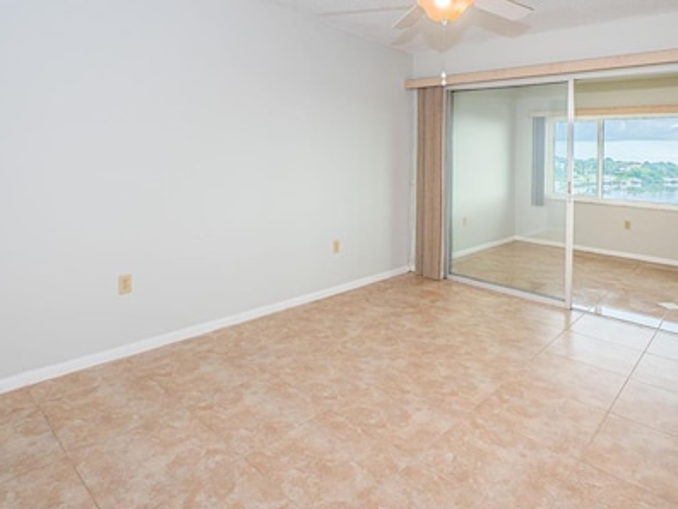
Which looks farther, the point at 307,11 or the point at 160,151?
the point at 307,11

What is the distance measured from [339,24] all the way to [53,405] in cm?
342

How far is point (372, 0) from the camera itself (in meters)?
3.30

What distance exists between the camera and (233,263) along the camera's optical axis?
141 inches

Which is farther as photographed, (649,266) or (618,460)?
(649,266)

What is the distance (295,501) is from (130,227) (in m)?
1.98

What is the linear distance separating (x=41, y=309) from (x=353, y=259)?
2617 mm

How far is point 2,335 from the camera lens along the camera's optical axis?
2600 mm

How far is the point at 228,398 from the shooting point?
8.47ft

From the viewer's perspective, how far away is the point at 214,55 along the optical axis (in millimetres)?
3230

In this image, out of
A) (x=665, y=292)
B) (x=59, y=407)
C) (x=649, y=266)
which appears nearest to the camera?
(x=59, y=407)

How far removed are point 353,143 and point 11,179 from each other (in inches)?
107

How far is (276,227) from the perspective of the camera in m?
3.84

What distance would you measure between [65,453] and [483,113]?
4.63 metres

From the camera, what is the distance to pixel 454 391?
103 inches

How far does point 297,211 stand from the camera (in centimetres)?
398

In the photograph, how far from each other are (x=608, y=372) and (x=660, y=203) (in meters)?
3.85

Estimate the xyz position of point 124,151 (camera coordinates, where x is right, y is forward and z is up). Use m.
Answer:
(-1.32, 2.89, 0.64)

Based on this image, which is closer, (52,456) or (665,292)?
(52,456)

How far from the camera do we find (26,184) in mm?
2560

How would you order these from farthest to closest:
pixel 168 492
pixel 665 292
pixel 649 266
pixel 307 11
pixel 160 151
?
1. pixel 649 266
2. pixel 665 292
3. pixel 307 11
4. pixel 160 151
5. pixel 168 492

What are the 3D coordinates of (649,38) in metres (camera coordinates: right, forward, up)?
(2.35, 3.38, 1.64)

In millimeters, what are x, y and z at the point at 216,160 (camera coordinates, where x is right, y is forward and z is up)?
(-877, 3347, 686)
